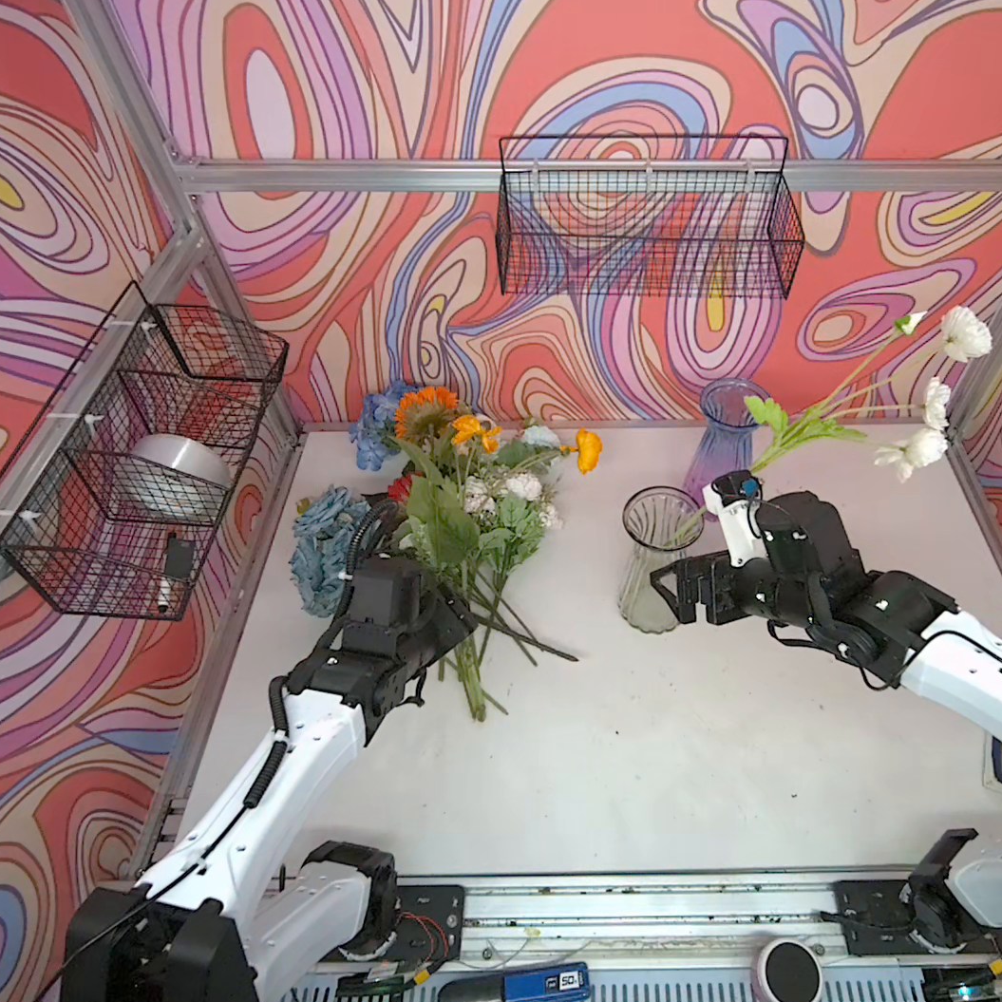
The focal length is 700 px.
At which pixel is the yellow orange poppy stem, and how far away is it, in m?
(588, 446), 1.049 m
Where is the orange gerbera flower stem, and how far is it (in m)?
(419, 412), 0.994 m
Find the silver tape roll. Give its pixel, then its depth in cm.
(168, 475), 70.8 cm
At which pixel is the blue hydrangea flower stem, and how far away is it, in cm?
(372, 432), 112.6 cm
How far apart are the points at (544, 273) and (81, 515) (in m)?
0.674
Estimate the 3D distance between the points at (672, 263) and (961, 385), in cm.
59.0
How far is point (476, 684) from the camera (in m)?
0.912
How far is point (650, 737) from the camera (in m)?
0.889
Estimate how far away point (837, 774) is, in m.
0.856
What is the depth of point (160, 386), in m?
0.770
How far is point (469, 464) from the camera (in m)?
1.006
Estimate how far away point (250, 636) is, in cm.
97.5
